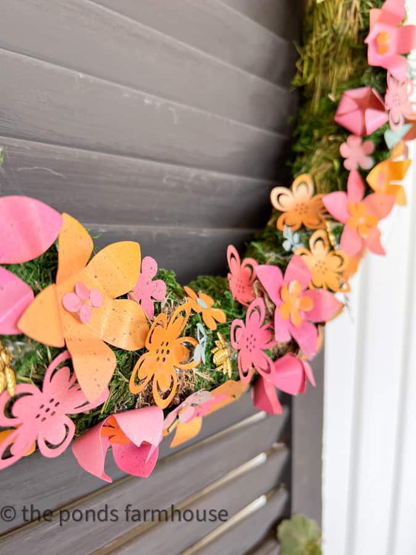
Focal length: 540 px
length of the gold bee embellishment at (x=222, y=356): 2.5 cm.
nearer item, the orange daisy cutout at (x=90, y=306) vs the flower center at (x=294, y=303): The orange daisy cutout.
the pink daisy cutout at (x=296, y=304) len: 5.8 cm.
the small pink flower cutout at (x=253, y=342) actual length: 4.6 cm.
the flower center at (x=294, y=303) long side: 2.8 cm.
